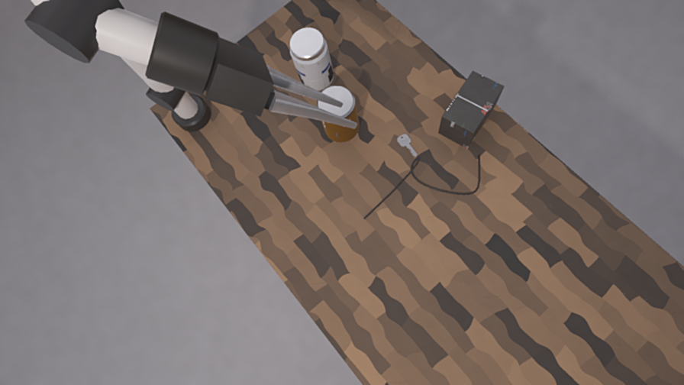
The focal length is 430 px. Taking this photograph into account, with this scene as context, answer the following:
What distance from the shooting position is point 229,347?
5.321 ft

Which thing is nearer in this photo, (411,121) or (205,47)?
(205,47)

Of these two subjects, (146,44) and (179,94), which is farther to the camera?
(179,94)

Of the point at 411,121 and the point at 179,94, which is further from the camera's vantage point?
the point at 411,121

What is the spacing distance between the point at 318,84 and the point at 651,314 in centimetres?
75.3

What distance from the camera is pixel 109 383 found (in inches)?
64.31

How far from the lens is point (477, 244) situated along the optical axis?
31.60 inches

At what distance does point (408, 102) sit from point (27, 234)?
183.4cm

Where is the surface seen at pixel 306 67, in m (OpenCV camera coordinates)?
(-0.071, -0.250, 0.854)

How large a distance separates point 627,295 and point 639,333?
6.4 centimetres

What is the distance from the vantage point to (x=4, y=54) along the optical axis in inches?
86.42

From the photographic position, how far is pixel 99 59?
211.3 cm

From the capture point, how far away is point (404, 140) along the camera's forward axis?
0.880 m

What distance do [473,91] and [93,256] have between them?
1.697 meters

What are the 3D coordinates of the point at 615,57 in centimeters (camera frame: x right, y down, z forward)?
(115.1, -56.7, 179.2)

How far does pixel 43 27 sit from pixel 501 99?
1713 mm

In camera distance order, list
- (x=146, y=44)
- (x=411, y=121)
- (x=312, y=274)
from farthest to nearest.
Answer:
(x=411, y=121) → (x=312, y=274) → (x=146, y=44)

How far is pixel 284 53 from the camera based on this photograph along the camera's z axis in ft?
3.228

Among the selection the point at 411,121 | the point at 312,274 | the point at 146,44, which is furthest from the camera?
the point at 411,121

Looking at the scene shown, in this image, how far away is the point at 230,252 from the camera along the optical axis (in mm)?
1734

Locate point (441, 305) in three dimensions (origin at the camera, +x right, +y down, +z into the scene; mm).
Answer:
(182, 207, 777)

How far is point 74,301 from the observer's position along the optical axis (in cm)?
175.0

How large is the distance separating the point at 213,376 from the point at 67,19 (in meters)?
1.492
